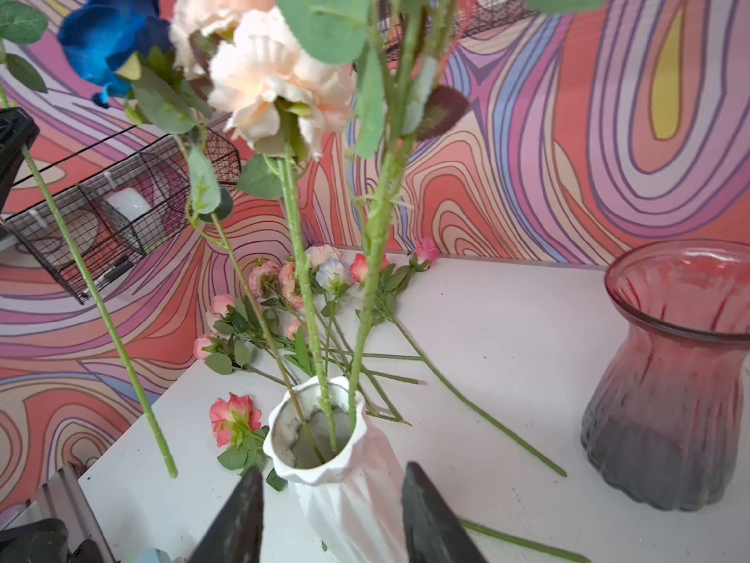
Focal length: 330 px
Question: Which way would a fan aimed from the vase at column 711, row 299 at the tall cream rose at column 263, row 68 push the air, right or left as seen by the camera? Return JSON.
Answer: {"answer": "left"}

Question: Which direction, left or right from the camera's perspective, does the tall cream rose at column 263, row 68 travel if someone pushes it directly toward the vase? Return JSON.
Answer: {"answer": "right"}

Question: Suppose a laser rangefinder on the camera measures both. Which reflection returns later, the vase or the tall cream rose at column 263, row 68? Return JSON.
Answer: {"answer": "the vase"}

Question: If the photo is cropped starting at the upper edge, would the tall cream rose at column 263, row 68 be removed before the vase? Return JSON.
Answer: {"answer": "yes"}

